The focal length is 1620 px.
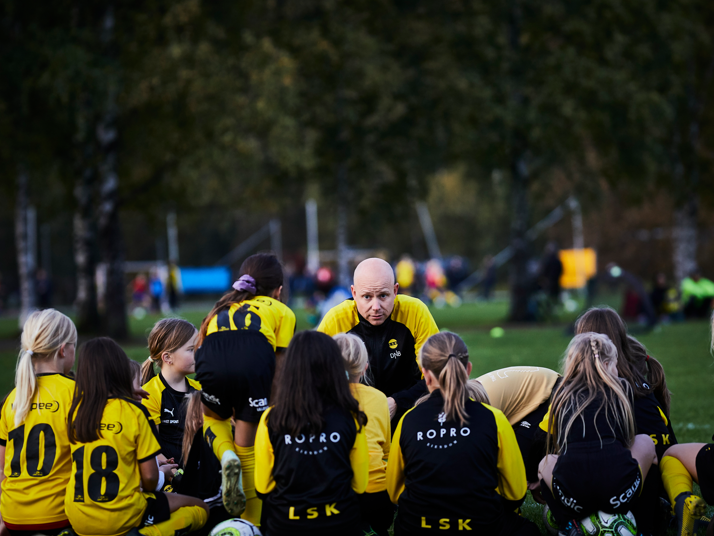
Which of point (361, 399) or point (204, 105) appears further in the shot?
point (204, 105)

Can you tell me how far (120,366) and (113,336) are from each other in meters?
29.8

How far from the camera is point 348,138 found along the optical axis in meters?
50.2

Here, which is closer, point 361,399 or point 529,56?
point 361,399

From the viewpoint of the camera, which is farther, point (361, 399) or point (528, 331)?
point (528, 331)

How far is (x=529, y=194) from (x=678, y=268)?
5315 millimetres

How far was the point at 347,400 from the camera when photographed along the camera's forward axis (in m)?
8.04

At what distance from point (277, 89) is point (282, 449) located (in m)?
30.4

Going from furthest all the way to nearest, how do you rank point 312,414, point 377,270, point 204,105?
1. point 204,105
2. point 377,270
3. point 312,414

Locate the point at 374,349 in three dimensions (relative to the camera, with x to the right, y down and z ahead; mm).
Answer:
(116, 545, 10846)

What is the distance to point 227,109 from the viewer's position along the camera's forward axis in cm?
3781

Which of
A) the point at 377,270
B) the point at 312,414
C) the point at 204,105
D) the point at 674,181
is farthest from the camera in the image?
the point at 674,181

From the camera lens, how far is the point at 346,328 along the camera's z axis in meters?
10.9

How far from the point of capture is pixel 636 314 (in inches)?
1591

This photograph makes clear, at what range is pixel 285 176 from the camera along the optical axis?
49.6m

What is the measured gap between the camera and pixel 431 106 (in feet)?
159

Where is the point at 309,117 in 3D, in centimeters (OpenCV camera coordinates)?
(-143, -459, 4932)

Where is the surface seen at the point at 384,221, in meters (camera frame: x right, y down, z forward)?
(0.95, -1.60, 55.92)

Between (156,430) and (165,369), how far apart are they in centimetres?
162

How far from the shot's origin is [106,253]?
38.6m

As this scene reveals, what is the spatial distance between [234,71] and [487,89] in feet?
24.0

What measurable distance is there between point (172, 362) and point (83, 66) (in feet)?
78.6

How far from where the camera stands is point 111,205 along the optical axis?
38241 mm
